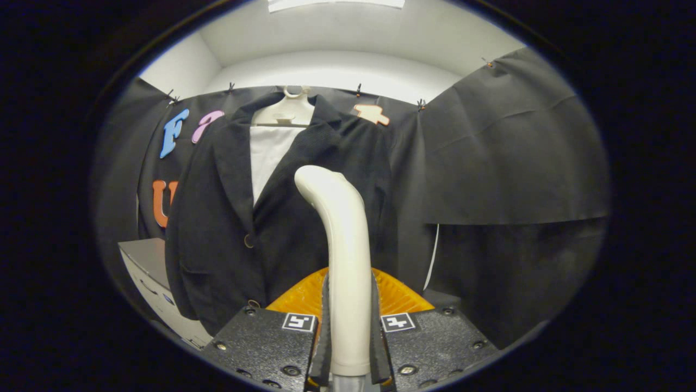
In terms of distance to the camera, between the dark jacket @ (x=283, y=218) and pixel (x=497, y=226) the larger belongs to pixel (x=497, y=226).
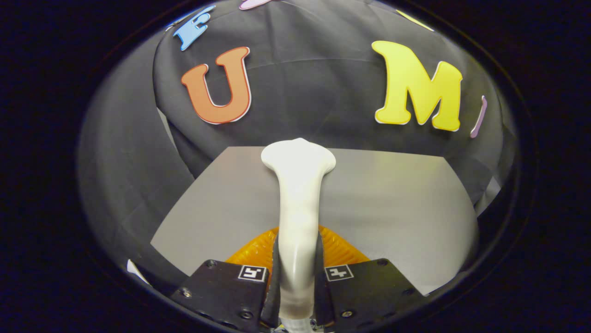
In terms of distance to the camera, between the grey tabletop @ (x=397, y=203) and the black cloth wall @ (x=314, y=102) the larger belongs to the black cloth wall.
